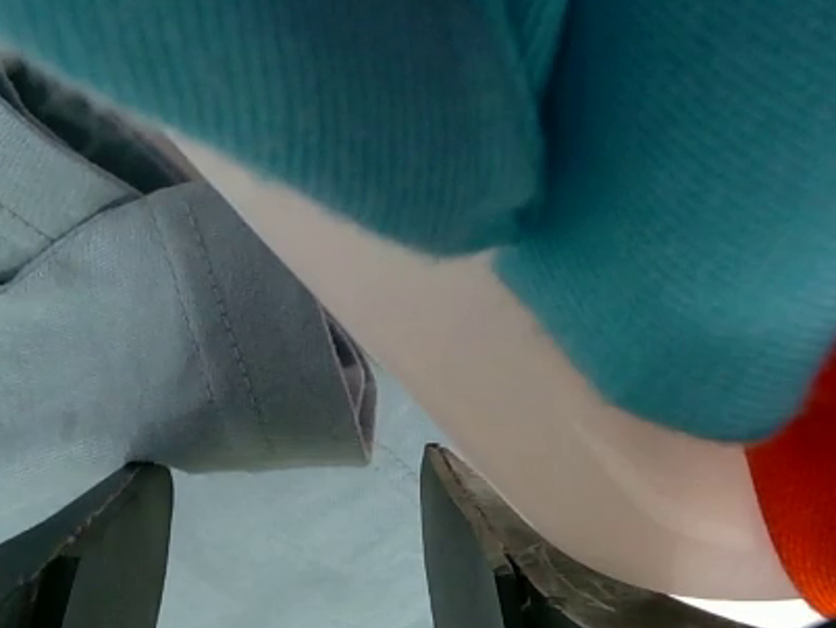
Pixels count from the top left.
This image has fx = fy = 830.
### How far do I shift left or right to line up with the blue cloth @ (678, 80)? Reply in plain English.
Should be 2.3 cm to the right.

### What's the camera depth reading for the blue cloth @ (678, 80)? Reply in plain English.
Somewhere near 4.1 cm.

